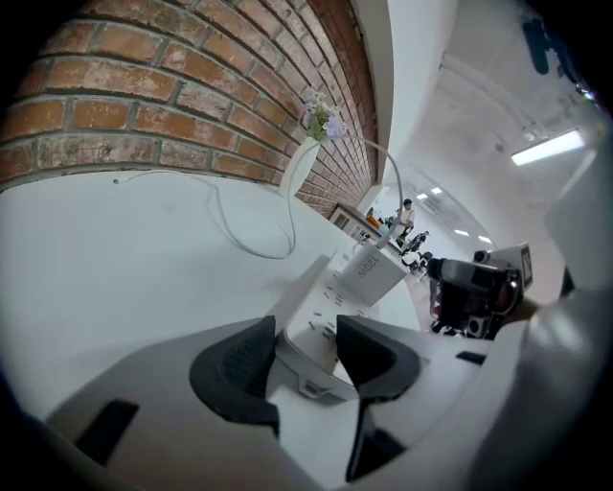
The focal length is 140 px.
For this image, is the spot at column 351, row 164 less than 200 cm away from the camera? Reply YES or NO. YES.
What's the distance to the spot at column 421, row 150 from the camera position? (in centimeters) 206.2
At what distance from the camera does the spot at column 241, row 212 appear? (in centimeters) 25.2
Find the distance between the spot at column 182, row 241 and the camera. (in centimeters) 13.2
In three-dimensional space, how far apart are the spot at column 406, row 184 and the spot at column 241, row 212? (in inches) 230.1
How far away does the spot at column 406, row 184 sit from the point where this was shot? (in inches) 169.1
